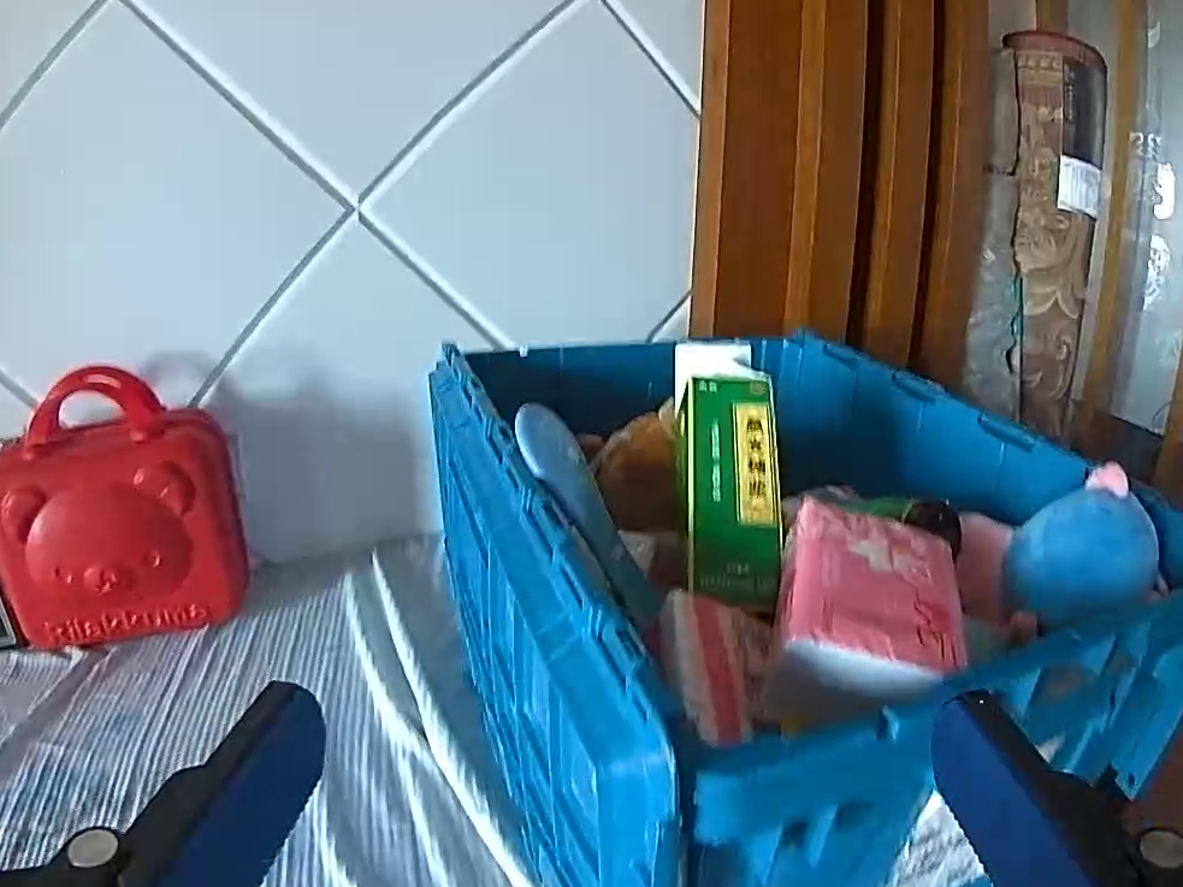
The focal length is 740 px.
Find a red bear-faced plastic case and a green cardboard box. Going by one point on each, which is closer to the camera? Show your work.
Red bear-faced plastic case: at (113, 525), depth ≈ 62.0 cm
Green cardboard box: at (728, 432), depth ≈ 44.2 cm
Compare the depths: 44.2 < 62.0
Closer: green cardboard box
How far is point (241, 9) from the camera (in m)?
0.630
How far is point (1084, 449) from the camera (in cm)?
136.3
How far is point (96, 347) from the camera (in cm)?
69.5
